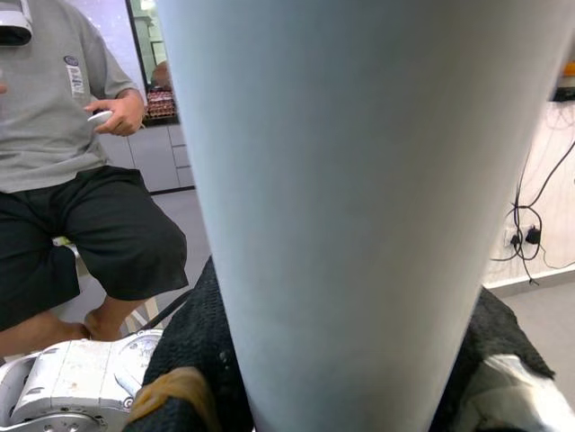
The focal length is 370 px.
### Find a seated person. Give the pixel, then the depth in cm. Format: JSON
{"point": [73, 179], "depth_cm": 88}

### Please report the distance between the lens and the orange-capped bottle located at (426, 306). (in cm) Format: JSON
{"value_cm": null}

